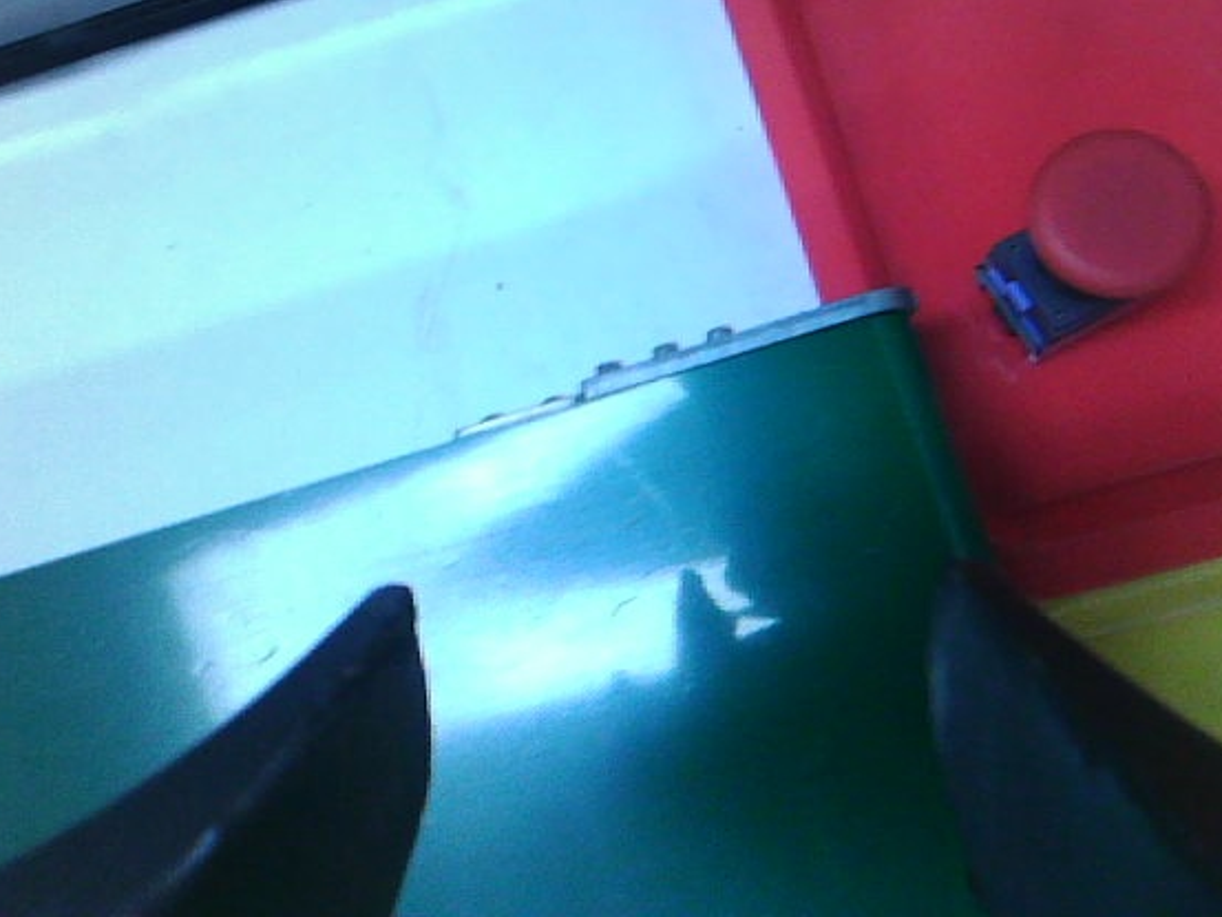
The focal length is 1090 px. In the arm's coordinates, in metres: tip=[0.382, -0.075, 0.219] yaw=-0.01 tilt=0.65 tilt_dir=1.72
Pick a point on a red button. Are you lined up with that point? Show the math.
Red button: pixel (1099, 230)
Going straight down, the gripper lands at: (761, 665)
Gap right in the image ≈ 0.077 m
Gap up in the image ≈ 0.090 m
Image right, in the arm's axes = (cos(yaw), sin(yaw)) = (cos(-0.01), sin(-0.01)) = (1.000, -0.010)
Image up, in the arm's axes = (-sin(yaw), cos(yaw)) = (0.010, 1.000)
Move = gap right × image right + gap up × image up = 0.077 × (1.000, -0.010) + 0.090 × (0.010, 1.000) = (0.078, 0.089) m
Target = tip + move = (0.382, -0.075) + (0.078, 0.089) = (0.460, 0.014) m
Length of the move = √(0.078² + 0.089²) = 0.118 m
Lined up (within 0.02 m)? 0.118 ≥ 0.02, so no
